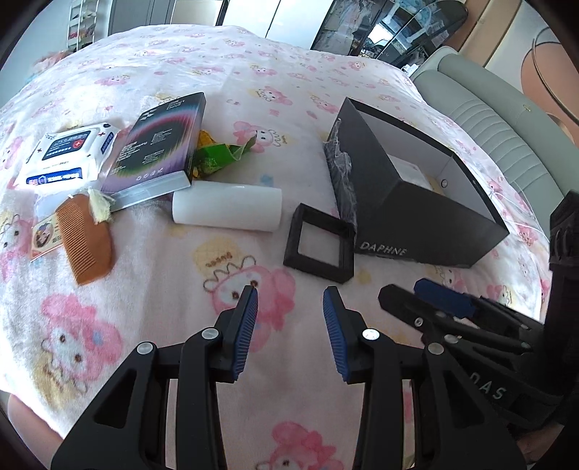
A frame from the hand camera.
In the real scene, point (303, 124) and point (428, 166) are separated by 30 cm, point to point.
Of point (229, 88) and point (306, 257), the camera is closer to point (306, 257).
The scene depth at point (233, 345) is 7 cm.
The depth of point (428, 166) is 41 cm.
The distance from the camera to point (125, 119) comes out to 23 cm.
